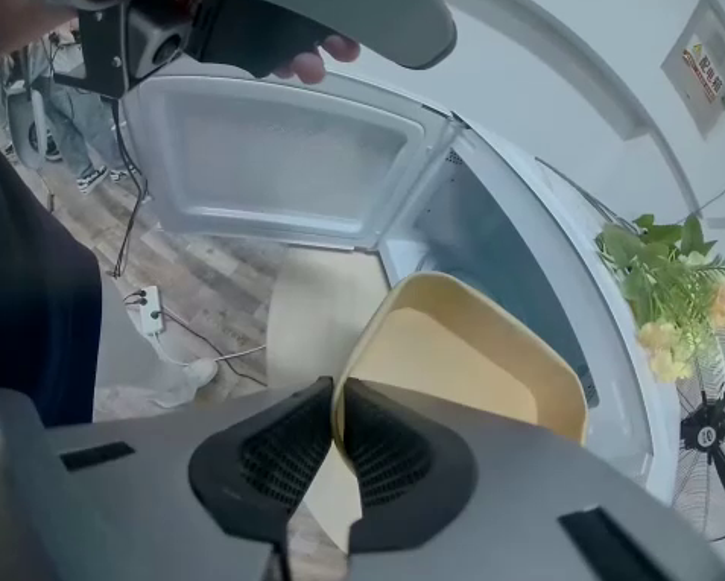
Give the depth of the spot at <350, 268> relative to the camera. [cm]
37.8 centimeters

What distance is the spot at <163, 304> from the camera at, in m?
0.849 meters

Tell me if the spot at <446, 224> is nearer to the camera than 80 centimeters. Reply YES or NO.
YES

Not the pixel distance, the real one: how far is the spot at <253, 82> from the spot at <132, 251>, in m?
1.328 meters

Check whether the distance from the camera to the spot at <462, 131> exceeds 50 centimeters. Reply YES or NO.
NO

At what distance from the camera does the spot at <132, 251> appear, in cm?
86.3 centimeters

